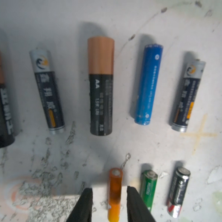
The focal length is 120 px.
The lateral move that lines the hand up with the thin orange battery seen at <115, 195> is 4 mm to the right.
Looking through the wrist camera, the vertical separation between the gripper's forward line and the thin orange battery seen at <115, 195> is 3 mm down.
